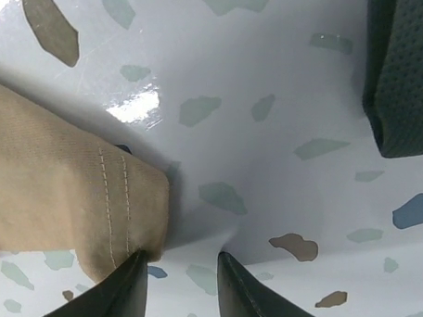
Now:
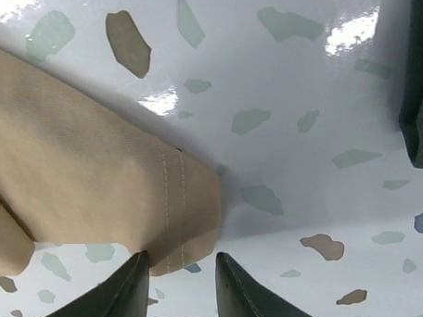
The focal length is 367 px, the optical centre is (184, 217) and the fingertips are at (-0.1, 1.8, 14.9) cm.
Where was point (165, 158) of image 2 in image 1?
[104, 162]
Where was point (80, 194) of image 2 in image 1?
[23, 199]
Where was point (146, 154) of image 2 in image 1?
[80, 157]
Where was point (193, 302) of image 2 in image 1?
[165, 308]
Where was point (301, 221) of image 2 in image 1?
[267, 220]
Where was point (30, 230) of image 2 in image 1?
out of view
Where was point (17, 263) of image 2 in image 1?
out of view
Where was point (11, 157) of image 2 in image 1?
out of view
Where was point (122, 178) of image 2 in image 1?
[60, 182]
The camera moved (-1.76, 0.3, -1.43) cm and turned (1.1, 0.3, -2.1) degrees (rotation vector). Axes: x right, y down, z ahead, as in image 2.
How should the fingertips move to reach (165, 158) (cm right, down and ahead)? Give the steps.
In image 1: (104, 162)
Lens distortion: small
Corrected for the turn = (104, 162) rotated by (-1.1, -0.3, 2.1) degrees = (104, 166)
Shift in x = 104 - 165 = -61 px
Pixels from centre = 104 - 184 = -80 px
Depth = (focal length * move right - pixels from centre * move ahead) / shift = (367 * (-1.76) - (-80) * (-1.43)) / (-61) = (-645.92 - 114.4) / (-61) = -760.32 / (-61) = 12.5 cm
Right of the camera = (x - centre x) * depth / focal length = (165 - 184) * 12.5 / 367 = -0.6 cm
Down from the camera = (y - centre y) * depth / focal length = (158 - 217) * 12.5 / 367 = -2.0 cm
From the fingertips = (right, down, depth) - fingertips = (-0.6, -2.0, 12.5) - (-0.1, 1.8, 14.9) = (-0.5, -3.8, -2.4) cm
Between the fingers? no
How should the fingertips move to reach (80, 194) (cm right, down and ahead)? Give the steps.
In image 1: (23, 199)
Lens distortion: small
Corrected for the turn = (23, 199) rotated by (-1.1, -0.3, 2.1) degrees = (21, 200)
Shift in x = 21 - 80 = -59 px
Pixels from centre = 21 - 184 = -163 px
Depth = (focal length * move right - pixels from centre * move ahead) / shift = (367 * (-1.76) - (-163) * (-1.43)) / (-59) = (-645.92 - 233.09) / (-59) = -879.01 / (-59) = 14.9 cm
Right of the camera = (x - centre x) * depth / focal length = (80 - 184) * 14.9 / 367 = -4.2 cm
Down from the camera = (y - centre y) * depth / focal length = (194 - 217) * 14.9 / 367 = -0.9 cm
From the fingertips = (right, down, depth) - fingertips = (-4.2, -0.9, 14.9) - (-0.1, 1.8, 14.9) = (-4.1, -2.7, 0.0) cm
Between the fingers? no
